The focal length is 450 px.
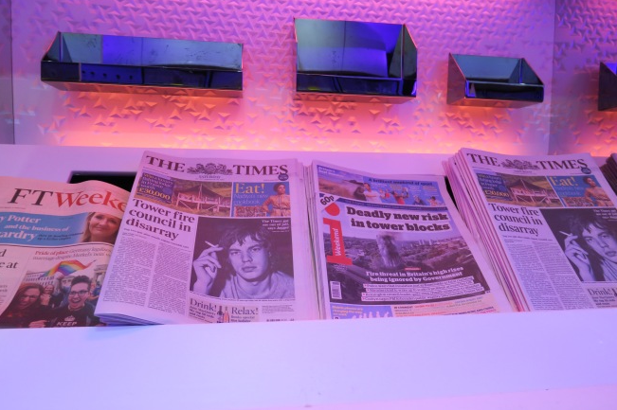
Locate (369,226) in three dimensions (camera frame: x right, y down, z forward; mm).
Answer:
(98, 35, 721)

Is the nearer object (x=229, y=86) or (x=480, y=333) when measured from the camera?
(x=480, y=333)

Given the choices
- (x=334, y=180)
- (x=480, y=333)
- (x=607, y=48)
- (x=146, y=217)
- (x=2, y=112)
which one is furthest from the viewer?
(x=607, y=48)

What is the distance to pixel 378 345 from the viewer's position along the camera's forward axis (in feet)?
1.42

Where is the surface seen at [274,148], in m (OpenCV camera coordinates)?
(-0.09, -0.16, 1.24)

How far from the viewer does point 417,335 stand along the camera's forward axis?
45 cm

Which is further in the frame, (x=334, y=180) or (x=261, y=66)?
(x=261, y=66)

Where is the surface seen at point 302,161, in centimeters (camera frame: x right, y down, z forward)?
(-1, -8, 87)

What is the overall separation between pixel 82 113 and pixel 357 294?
36.7 inches

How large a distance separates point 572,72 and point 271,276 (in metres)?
1.23

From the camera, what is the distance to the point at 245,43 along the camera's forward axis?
1.21 metres

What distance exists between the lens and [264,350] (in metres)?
0.42

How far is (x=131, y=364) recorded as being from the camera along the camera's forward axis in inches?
15.8

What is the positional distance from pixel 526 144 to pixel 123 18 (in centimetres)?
118

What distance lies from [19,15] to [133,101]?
34 centimetres

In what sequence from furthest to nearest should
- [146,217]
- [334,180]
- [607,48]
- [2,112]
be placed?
[607,48]
[2,112]
[334,180]
[146,217]

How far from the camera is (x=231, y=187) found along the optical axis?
0.77 meters

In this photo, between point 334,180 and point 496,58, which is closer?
point 334,180

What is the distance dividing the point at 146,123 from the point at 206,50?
0.25 meters

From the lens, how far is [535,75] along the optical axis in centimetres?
125

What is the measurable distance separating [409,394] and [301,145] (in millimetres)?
930

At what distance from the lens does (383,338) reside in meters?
0.44

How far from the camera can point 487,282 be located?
25.0 inches
